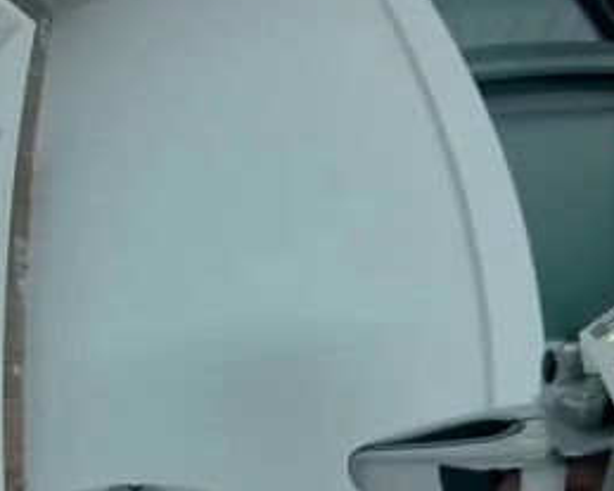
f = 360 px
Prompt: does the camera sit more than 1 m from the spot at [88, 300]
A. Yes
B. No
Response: B

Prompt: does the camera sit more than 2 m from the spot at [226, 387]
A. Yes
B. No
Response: B

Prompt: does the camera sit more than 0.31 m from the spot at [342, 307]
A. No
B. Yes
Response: B

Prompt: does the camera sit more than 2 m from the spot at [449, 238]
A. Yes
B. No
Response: B

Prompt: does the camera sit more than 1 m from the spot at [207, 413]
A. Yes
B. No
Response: B

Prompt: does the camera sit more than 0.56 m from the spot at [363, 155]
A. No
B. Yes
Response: B

